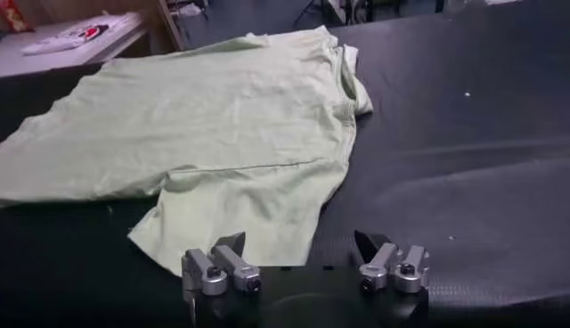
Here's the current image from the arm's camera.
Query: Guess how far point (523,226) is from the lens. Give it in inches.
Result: It's roughly 9.0 inches from the lens.
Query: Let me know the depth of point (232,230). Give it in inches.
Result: Around 10.8 inches.
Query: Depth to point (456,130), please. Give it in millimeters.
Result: Maybe 322 millimeters.
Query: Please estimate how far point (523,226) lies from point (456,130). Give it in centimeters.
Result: Close to 12.8 centimeters.
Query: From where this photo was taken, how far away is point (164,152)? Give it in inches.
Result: Maybe 14.9 inches.
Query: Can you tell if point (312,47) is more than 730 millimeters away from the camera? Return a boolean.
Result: false
